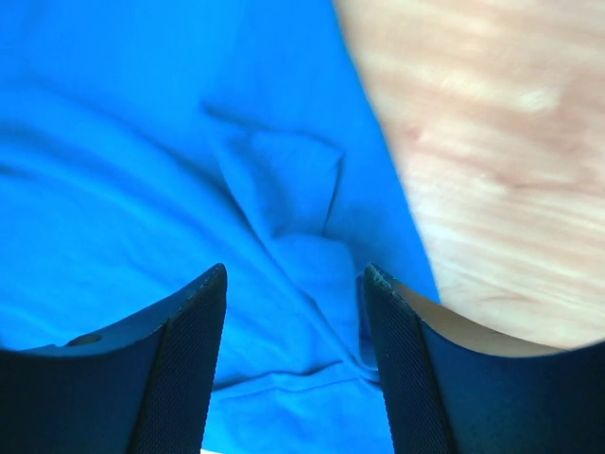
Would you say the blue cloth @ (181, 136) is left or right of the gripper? Left.
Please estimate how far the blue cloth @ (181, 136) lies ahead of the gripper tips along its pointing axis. 10.4 centimeters.
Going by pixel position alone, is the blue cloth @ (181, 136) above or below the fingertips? Above.
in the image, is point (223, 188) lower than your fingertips No.
